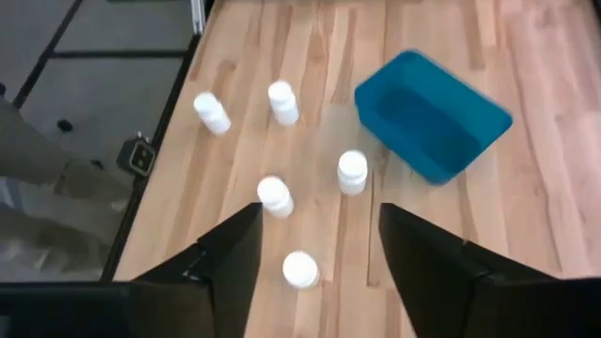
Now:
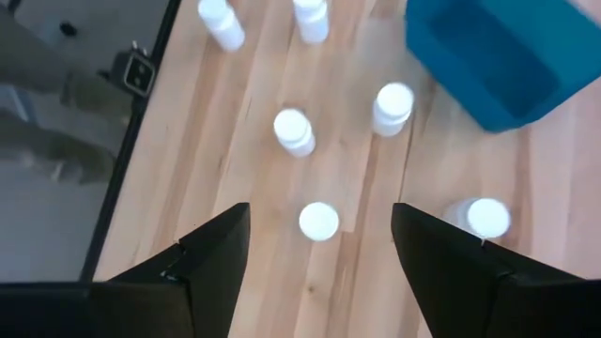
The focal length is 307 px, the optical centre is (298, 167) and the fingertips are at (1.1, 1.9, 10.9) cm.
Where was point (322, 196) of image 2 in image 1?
[303, 250]
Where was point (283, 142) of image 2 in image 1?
[265, 204]
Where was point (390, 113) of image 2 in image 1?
[350, 174]
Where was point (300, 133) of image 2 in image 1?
[280, 196]
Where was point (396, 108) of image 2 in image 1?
[355, 170]
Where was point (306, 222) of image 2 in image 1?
[289, 271]
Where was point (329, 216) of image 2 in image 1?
[309, 264]
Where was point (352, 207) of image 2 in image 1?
[329, 258]
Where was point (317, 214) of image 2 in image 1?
[298, 262]
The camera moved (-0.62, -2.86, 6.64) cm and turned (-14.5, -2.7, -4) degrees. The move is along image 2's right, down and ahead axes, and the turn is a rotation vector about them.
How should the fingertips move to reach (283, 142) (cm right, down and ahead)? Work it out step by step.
Same point in image 1: (265, 204)
Lens distortion: small
With the camera's turn undone = (265, 204) rotated by (14.5, 2.7, 4) degrees = (280, 124)
Parallax in y = 124 - 142 = -18 px
Pixels from centre = 124 - 167 = -43 px
Depth = (focal length * move down - pixels from centre * move ahead) / parallax = (307 * (-2.86) - (-43) * 6.64) / (-18) = (-878.02 - (-285.52)) / (-18) = -592.5 / (-18) = 32.9 cm
Right of the camera = (x - centre x) * depth / focal length = (283 - 298) * 32.9 / 307 = -1.6 cm
Down from the camera = (y - centre y) * depth / focal length = (142 - 167) * 32.9 / 307 = -2.7 cm
Offset = (right, down, depth) - fingertips = (-1.6, -2.7, 32.9) - (1.1, 1.9, 10.9) = (-2.7, -4.6, 22.0) cm
Is that point where the fingertips would close? no
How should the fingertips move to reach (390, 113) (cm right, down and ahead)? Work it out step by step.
Same point in image 1: (350, 174)
Lens distortion: small
With the camera's turn undone = (350, 174) rotated by (14.5, 2.7, 4) degrees = (369, 99)
Parallax in x = 369 - 390 = -21 px
Pixels from centre = 369 - 298 = 71 px
Depth = (focal length * move right - pixels from centre * move ahead) / parallax = (307 * (-0.62) - 71 * 6.64) / (-21) = (-190.34 - 471.44) / (-21) = -661.78 / (-21) = 31.5 cm
Right of the camera = (x - centre x) * depth / focal length = (390 - 298) * 31.5 / 307 = 9.4 cm
Down from the camera = (y - centre y) * depth / focal length = (113 - 167) * 31.5 / 307 = -5.5 cm
Offset = (right, down, depth) - fingertips = (9.4, -5.5, 31.5) - (1.1, 1.9, 10.9) = (8.3, -7.4, 20.6) cm
Is that point where the fingertips would close? no
